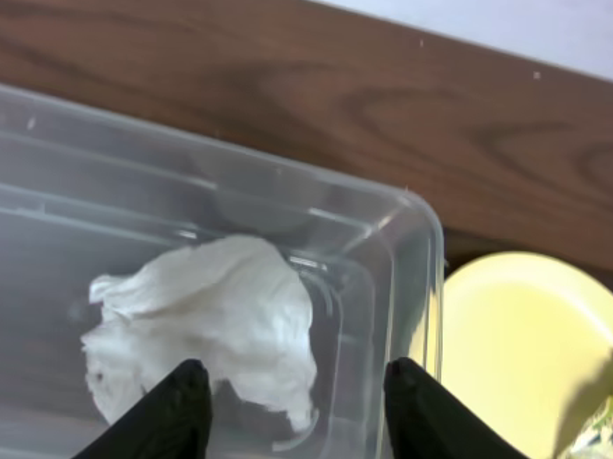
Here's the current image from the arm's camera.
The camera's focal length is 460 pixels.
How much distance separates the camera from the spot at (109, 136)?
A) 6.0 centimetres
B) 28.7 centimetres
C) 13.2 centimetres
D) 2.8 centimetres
B
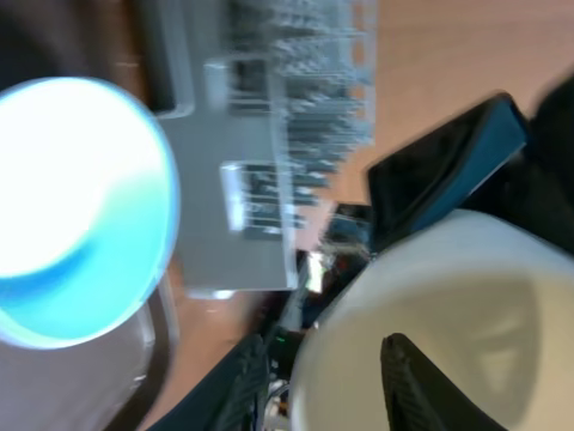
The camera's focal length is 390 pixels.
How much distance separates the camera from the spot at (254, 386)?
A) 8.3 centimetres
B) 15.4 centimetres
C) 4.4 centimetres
A
